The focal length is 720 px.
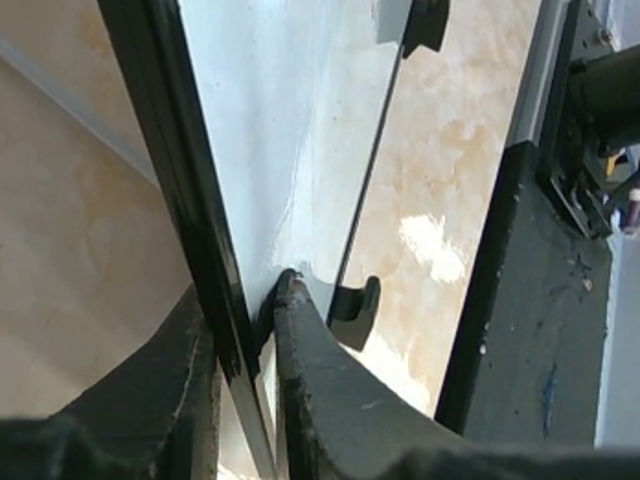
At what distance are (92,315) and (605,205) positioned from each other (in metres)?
0.390

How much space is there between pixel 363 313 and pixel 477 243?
0.146 metres

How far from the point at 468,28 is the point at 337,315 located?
0.238 m

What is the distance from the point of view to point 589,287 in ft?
1.489

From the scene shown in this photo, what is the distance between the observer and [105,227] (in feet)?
0.652

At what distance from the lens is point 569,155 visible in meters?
0.457

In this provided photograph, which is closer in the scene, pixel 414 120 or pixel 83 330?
pixel 83 330

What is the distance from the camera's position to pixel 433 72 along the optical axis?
1.207 feet

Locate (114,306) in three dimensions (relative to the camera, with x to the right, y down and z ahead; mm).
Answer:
(-57, 19, 197)

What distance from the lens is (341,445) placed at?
0.074 metres

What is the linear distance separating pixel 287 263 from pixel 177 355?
0.166 ft

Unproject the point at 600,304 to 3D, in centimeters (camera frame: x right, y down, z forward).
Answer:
(17.1, 3.9, 46.3)

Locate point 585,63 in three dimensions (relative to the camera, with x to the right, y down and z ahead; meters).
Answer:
(0.176, -0.118, 0.495)

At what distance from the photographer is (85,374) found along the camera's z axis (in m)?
0.186

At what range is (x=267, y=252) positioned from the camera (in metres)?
0.125

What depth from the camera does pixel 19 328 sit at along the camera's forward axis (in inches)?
6.85

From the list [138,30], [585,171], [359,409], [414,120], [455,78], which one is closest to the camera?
[138,30]

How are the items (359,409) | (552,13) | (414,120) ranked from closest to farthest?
(359,409) < (414,120) < (552,13)

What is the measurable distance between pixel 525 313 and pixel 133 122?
0.250 m

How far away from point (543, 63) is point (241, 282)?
0.414 metres

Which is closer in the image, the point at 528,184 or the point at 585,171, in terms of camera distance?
the point at 528,184

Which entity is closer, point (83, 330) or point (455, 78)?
point (83, 330)

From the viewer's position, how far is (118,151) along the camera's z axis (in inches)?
8.08
